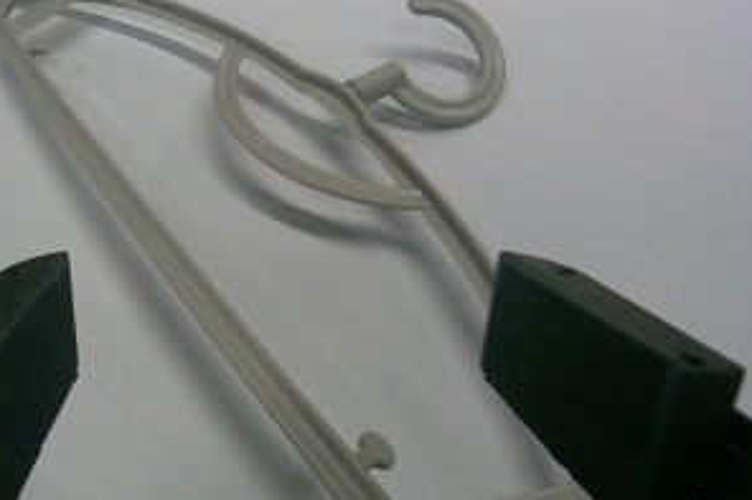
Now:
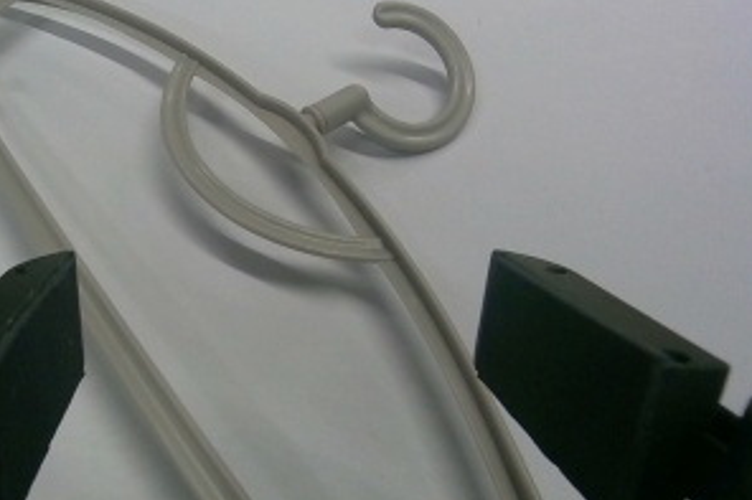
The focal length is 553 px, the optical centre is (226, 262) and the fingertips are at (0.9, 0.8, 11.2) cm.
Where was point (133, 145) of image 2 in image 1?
[186, 119]
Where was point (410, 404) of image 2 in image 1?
[452, 339]
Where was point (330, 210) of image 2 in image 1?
[372, 170]
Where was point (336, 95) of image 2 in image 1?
[375, 71]
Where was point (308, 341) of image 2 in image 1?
[353, 284]
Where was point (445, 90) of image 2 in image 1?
[477, 73]
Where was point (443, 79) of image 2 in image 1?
[475, 65]
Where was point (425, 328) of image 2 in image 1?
[464, 272]
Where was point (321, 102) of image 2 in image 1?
[362, 76]
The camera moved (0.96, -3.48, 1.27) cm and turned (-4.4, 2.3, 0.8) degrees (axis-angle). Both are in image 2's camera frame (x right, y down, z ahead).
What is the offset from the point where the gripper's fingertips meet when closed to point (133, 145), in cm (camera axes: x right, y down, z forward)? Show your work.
In image 1: (186, 119)
Lens distortion: small
Corrected for the turn = (186, 119) rotated by (4.4, -2.3, -0.8) degrees = (160, 73)
Parallax in y = 73 - 145 = -72 px
Pixels from centre = 73 - 262 = -189 px
Depth = (focal length * move down - pixels from centre * move ahead) / parallax = (553 * (-3.48) - (-189) * 1.27) / (-72) = (-1924.44 - (-240.03)) / (-72) = -1684.41 / (-72) = 23.4 cm
Right of the camera = (x - centre x) * depth / focal length = (133 - 226) * 23.4 / 553 = -3.9 cm
Down from the camera = (y - centre y) * depth / focal length = (145 - 262) * 23.4 / 553 = -5.0 cm
From the fingertips = (right, down, depth) - fingertips = (-3.9, -5.0, 23.4) - (0.9, 0.8, 11.2) = (-4.8, -5.8, 12.2) cm
Between the fingers? no
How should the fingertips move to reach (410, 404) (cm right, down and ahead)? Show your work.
In image 1: (452, 339)
Lens distortion: small
Corrected for the turn = (452, 339) rotated by (4.4, -2.3, -0.8) degrees = (426, 292)
Parallax in y = 292 - 404 = -112 px
Pixels from centre = 292 - 262 = 30 px
Depth = (focal length * move down - pixels from centre * move ahead) / parallax = (553 * (-3.48) - 30 * 1.27) / (-112) = (-1924.44 - 38.1) / (-112) = -1962.54 / (-112) = 17.5 cm
Right of the camera = (x - centre x) * depth / focal length = (410 - 226) * 17.5 / 553 = 5.8 cm
Down from the camera = (y - centre y) * depth / focal length = (404 - 262) * 17.5 / 553 = 4.5 cm
From the fingertips = (right, down, depth) - fingertips = (5.8, 4.5, 17.5) - (0.9, 0.8, 11.2) = (4.9, 3.7, 6.3) cm
Between the fingers? no
